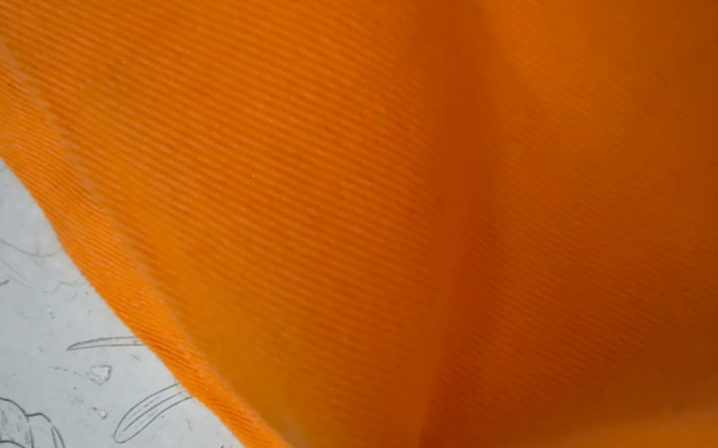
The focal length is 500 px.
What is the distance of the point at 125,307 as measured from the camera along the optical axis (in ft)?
0.48

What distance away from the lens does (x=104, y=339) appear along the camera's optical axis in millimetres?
164

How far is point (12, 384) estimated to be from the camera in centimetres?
17.0

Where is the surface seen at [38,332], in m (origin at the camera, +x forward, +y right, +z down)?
(0.165, -0.102, 0.032)

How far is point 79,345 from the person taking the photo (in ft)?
0.54

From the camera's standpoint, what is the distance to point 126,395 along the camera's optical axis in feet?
0.56

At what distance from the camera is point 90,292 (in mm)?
161

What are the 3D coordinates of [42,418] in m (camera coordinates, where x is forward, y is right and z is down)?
(0.173, -0.105, 0.060)

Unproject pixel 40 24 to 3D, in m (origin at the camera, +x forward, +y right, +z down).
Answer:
(0.091, -0.057, -0.034)

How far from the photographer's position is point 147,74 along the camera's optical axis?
0.284 feet

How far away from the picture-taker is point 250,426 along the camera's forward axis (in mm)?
149

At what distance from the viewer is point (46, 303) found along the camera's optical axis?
0.16m
